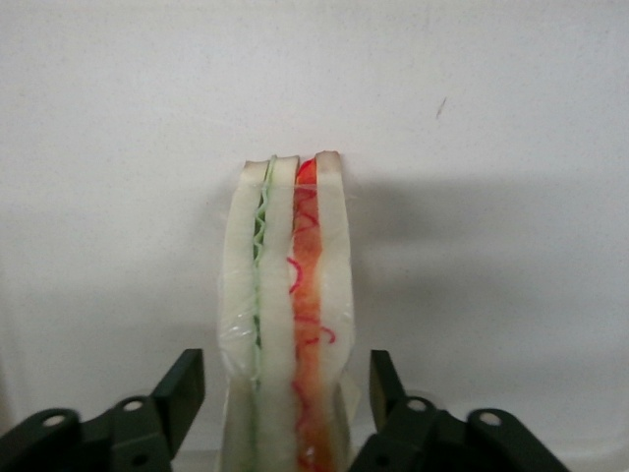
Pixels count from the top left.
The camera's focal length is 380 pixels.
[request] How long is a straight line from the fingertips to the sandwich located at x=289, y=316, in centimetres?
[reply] 5.1 centimetres
